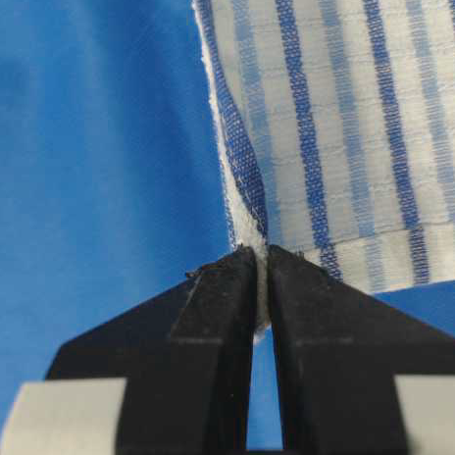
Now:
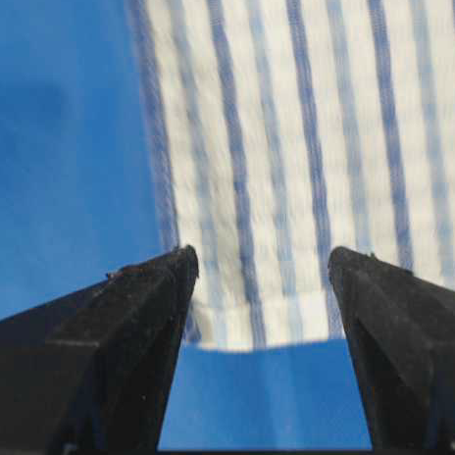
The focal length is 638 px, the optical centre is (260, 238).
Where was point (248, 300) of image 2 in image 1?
hidden
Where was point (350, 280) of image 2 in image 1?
on the gripper
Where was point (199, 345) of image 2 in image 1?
hidden
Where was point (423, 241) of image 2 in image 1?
[424, 182]
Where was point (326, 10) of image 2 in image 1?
out of view
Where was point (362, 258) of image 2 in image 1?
on the gripper
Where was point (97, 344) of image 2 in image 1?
on the gripper
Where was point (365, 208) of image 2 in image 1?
[360, 150]
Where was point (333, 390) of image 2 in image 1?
hidden
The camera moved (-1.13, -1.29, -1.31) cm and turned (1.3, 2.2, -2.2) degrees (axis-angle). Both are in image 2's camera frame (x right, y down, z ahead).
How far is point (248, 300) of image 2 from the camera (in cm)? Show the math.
Same point in image 1: hidden, so can't triangulate
Depth: about 23.6 cm
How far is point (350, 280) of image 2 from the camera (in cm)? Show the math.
Same point in image 1: it moves with the camera, so can't triangulate
Depth: about 14.0 cm
